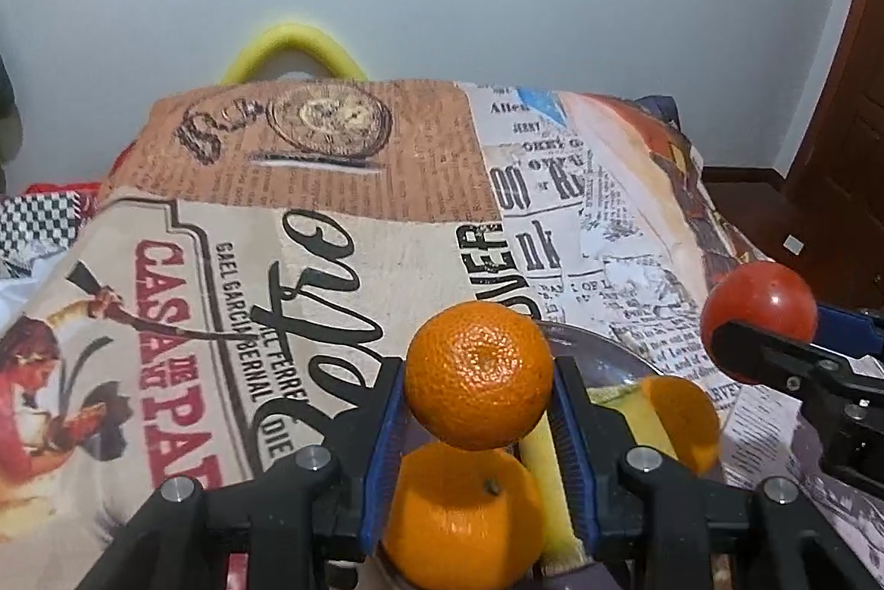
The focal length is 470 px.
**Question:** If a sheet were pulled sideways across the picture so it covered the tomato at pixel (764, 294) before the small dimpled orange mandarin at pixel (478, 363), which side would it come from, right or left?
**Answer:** right

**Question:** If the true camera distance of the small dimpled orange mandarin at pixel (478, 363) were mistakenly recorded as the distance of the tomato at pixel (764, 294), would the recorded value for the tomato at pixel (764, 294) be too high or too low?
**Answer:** too low

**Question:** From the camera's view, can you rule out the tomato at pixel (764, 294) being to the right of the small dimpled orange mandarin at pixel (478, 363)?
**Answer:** no

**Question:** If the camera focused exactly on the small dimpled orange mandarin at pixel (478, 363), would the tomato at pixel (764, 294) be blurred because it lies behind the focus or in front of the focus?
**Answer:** behind the focus

